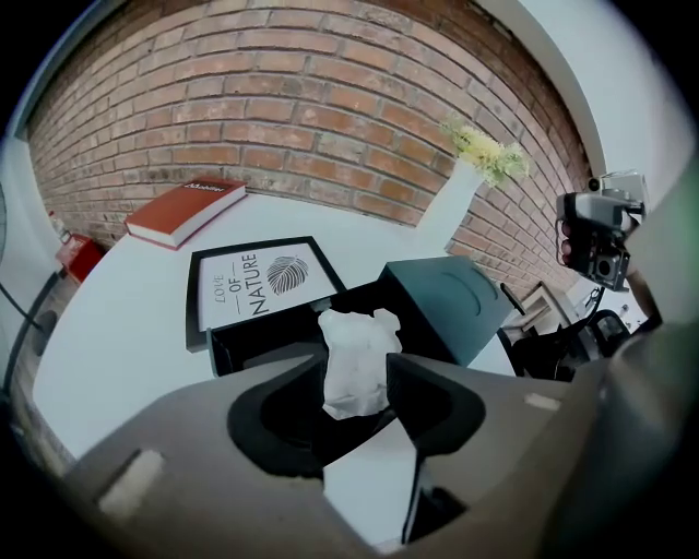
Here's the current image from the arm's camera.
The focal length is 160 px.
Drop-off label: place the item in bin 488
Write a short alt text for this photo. A gripper holds a crumpled white item over an open dark box on a white table by a brick wall.
Out of point (438, 197) and point (487, 233), which is closer in? Point (438, 197).
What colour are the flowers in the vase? Pale yellow and green
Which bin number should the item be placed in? Bin 488
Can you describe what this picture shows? A wide-angle view from a gripper shows a white table against a brick wall, with a book, a framed print, a vase of flowers and an open dark box, while the gripper's jaws are around something white and crumpled.
